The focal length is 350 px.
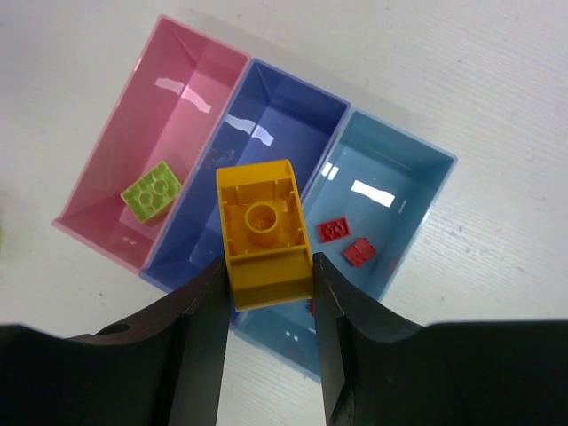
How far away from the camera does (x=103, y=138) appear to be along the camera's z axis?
0.24 metres

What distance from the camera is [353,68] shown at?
29.7 centimetres

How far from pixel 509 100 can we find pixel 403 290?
0.18 m

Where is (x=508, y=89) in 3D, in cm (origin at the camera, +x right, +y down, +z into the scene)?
(18.2, -10.3, 28.3)

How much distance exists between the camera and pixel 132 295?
31.1cm

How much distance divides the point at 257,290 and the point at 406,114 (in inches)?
8.81

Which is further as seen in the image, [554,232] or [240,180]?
[554,232]

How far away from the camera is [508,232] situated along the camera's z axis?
280mm

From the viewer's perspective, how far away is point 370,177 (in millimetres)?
288

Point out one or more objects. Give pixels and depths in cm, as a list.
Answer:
- blue-violet bin (275, 115): 29.8 cm
- light-blue bin (390, 169): 28.6 cm
- orange brick (261, 227): 14.5 cm

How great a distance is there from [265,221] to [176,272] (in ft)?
0.49

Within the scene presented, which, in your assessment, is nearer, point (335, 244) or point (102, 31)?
point (335, 244)

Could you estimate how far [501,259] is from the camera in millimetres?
280

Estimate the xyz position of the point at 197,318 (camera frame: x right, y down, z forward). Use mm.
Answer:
(-22, 25, 85)

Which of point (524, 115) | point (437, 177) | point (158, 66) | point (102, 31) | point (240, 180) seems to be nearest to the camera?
point (240, 180)

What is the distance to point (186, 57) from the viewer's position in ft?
0.94

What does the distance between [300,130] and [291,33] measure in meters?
0.09

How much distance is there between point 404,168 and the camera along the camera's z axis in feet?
0.92
